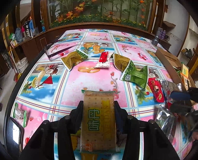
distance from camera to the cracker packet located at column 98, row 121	0.094 m
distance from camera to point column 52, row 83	0.153 m
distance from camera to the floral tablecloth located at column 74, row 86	0.153 m
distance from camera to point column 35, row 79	0.159 m
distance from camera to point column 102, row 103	0.110 m
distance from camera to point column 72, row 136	0.093 m
